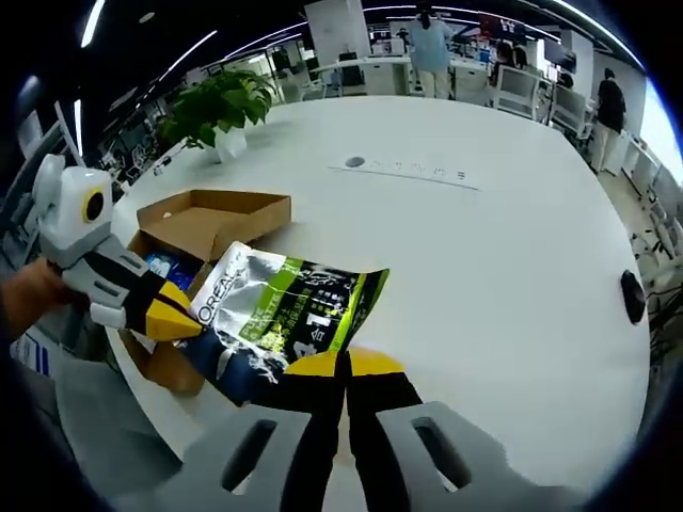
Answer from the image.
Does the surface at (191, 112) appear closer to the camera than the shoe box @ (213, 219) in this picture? no
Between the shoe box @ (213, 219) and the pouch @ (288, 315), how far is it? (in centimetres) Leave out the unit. 29.3
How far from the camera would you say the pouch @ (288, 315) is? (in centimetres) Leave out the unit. 14.8
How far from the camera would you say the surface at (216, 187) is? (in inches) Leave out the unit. 20.1
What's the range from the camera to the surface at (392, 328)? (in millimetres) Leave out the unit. 224
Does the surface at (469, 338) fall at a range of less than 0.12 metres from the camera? no
